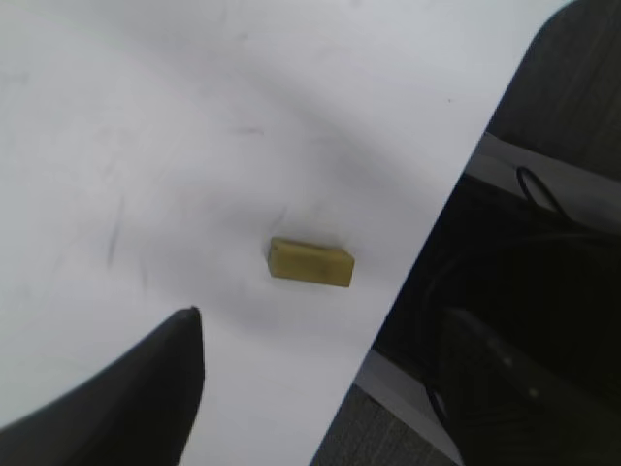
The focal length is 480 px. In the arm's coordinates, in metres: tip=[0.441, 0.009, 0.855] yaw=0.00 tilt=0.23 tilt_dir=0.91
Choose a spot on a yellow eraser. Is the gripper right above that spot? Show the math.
Yellow eraser: at (310, 262)
Spot straight below the gripper: (292, 263)
Error right in the image ≈ 0.008 m
Error up in the image ≈ 0.000 m
Image right, in the arm's axes = (cos(yaw), sin(yaw)) = (cos(0.00), sin(0.00)) = (1.000, 0.000)
Image up, in the arm's axes = (-sin(yaw), cos(yaw)) = (0.000, 1.000)
Move = error right · image right + error up · image up = 0.008 · (1.000, 0.000) + 0.000 · (0.000, 1.000) = (0.008, 0.000) m
Target = tip + move = (0.441, 0.009) + (0.008, 0.000) = (0.449, 0.009) m
Length of the move = √(0.008² + 0.000²) = 0.008 m
Lined up (within 0.02 m)? 0.008 < 0.02, so yes
